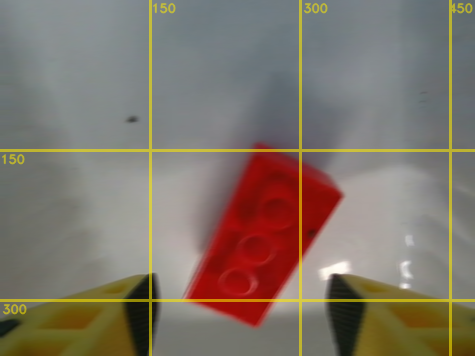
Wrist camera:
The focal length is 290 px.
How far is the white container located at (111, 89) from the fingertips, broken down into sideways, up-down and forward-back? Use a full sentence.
The three-part move needed to put the fingertips on the white container located at (111, 89) is 5.0 centimeters to the left, 5.5 centimeters up and 4.7 centimeters forward.
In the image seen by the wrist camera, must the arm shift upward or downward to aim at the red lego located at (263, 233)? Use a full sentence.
For the fingers to point right at the red lego located at (263, 233), the wrist-cam view says move up.
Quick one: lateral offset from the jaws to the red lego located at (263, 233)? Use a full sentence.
The lateral offset of the red lego located at (263, 233) from the gripper fingertips is 0.7 centimeters to the right.
